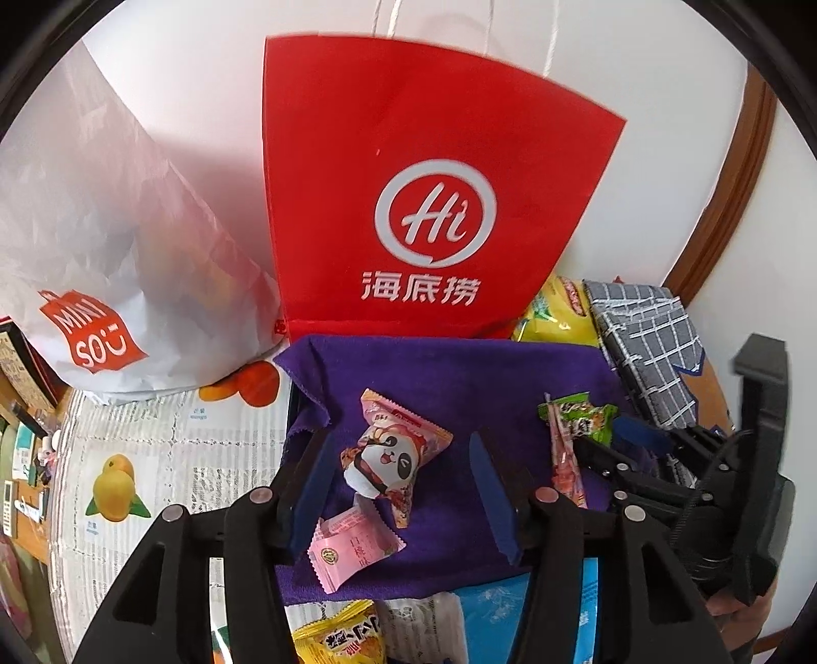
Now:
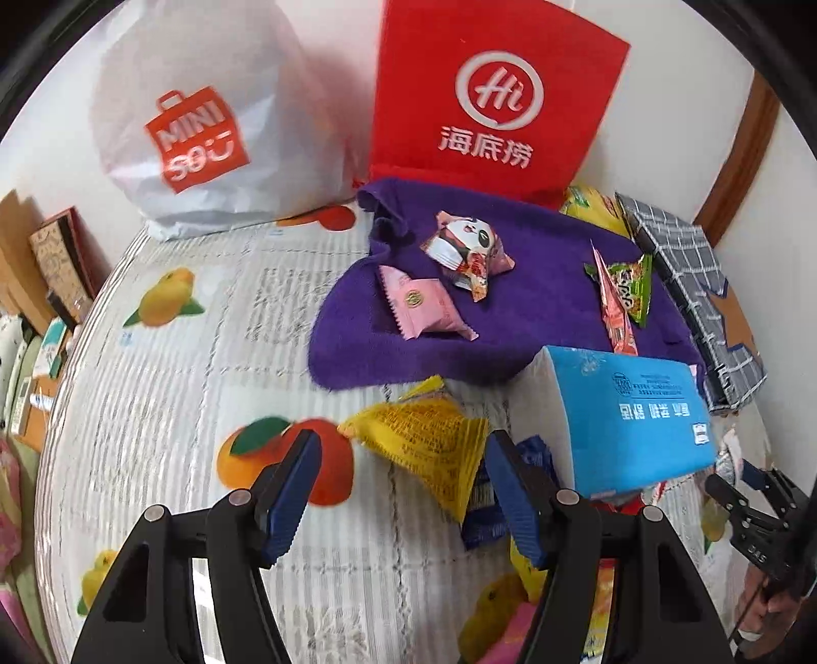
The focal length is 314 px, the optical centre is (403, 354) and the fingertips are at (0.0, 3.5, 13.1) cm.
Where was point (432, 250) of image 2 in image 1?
[349, 476]
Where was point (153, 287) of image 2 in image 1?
[100, 476]
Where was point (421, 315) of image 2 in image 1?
[337, 572]
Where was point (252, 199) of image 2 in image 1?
[165, 382]
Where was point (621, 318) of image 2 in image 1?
[571, 481]
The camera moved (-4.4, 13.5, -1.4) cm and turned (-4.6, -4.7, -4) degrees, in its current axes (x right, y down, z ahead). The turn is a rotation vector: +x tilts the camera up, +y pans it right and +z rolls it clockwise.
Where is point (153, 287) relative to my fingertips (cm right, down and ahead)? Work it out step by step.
Match in image 1: (100, 476)
Lens distortion: too large to triangulate
Depth by eye ≈ 21.3 cm
Right of the camera ≈ -22.6 cm
Down from the camera ≈ -6.1 cm
Offset = (right, down, depth) - fingertips = (-22.6, -6.1, 21.3) - (0.0, 3.5, 13.1) = (-22.6, -9.6, 8.2) cm
Between the fingers? no
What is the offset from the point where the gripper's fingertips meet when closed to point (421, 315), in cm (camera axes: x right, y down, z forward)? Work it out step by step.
Match in image 1: (337, 572)
Lens distortion: too large to triangulate
Depth by eye ≈ 17.7 cm
Right of the camera = (x - centre x) · depth / focal length = (421 - 403) · 17.7 / 314 = 1.0 cm
Down from the camera = (y - centre y) · depth / focal length = (315 - 354) · 17.7 / 314 = -2.2 cm
Offset = (right, down, depth) - fingertips = (1.0, -2.2, 17.7) - (0.0, 3.5, 13.1) = (1.0, -5.7, 4.6) cm
Between the fingers? no
